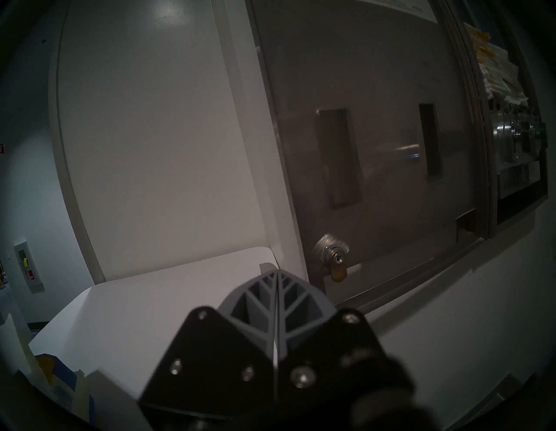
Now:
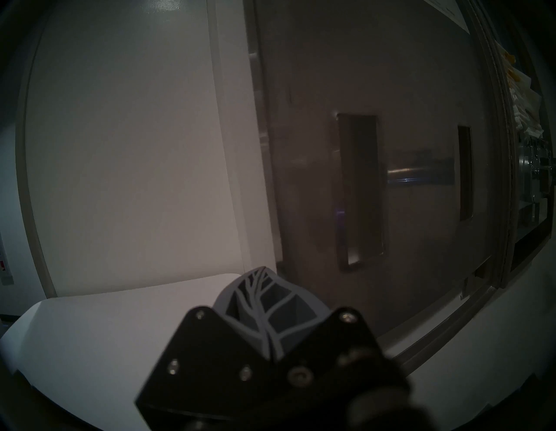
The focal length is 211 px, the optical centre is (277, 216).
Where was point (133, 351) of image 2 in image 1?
[183, 305]
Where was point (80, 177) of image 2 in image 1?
[122, 175]
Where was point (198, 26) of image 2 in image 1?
[209, 37]
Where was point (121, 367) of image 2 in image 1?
[175, 317]
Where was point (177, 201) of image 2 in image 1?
[207, 189]
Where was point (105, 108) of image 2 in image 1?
[138, 115]
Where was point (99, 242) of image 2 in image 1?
[143, 228]
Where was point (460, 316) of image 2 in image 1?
[445, 259]
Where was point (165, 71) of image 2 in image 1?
[186, 79]
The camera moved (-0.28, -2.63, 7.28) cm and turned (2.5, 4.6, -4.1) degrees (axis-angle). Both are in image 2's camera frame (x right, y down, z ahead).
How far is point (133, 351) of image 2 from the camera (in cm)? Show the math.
Same point in image 1: (183, 305)
Lens distortion: too large to triangulate
Estimated depth ≈ 22.9 cm
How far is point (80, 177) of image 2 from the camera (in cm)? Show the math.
Same point in image 1: (122, 175)
Lens distortion: too large to triangulate
Estimated depth ≈ 34.6 cm
